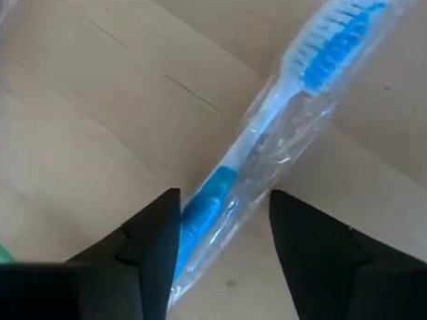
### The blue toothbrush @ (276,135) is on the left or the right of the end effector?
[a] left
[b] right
[b]

